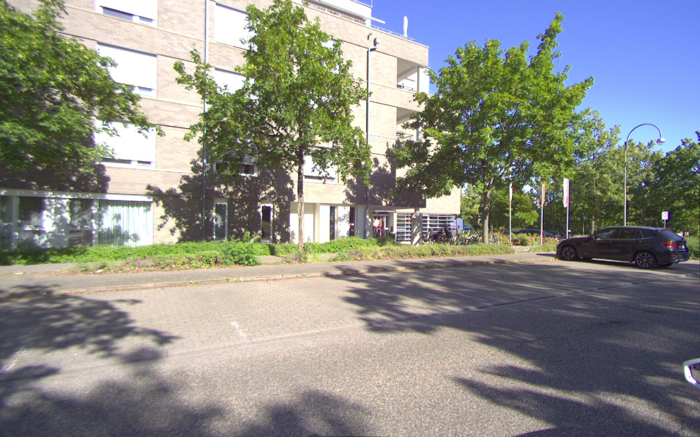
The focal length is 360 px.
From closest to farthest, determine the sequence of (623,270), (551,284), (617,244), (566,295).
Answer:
(566,295)
(551,284)
(623,270)
(617,244)

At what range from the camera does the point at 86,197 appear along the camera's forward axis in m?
14.1

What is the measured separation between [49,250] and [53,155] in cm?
387

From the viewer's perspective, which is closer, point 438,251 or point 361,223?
point 438,251

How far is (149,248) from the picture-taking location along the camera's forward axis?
1247 cm

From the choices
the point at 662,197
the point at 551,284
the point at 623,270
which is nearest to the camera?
the point at 551,284

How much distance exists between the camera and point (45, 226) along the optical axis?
1346 centimetres

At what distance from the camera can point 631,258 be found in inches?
545

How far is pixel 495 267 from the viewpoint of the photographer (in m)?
11.8

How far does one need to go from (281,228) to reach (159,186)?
5.65 m

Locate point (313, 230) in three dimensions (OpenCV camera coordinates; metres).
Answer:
(-2.12, 0.48, 19.60)

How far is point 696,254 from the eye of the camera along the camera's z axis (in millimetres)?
17440

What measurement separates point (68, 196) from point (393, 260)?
1260cm

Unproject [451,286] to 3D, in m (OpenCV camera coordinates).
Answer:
(2.39, 1.50, 8.64)

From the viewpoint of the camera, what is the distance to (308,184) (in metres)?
18.6

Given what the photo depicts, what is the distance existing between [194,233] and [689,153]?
134ft

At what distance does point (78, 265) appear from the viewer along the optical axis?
9285mm

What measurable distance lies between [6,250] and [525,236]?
25.1 m

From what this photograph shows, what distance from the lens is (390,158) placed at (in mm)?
21284

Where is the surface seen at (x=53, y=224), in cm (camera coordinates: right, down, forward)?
(-1132, 14, 1356)

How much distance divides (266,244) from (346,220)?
20.4ft

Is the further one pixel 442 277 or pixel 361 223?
pixel 361 223

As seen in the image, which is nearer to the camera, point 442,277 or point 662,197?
point 442,277
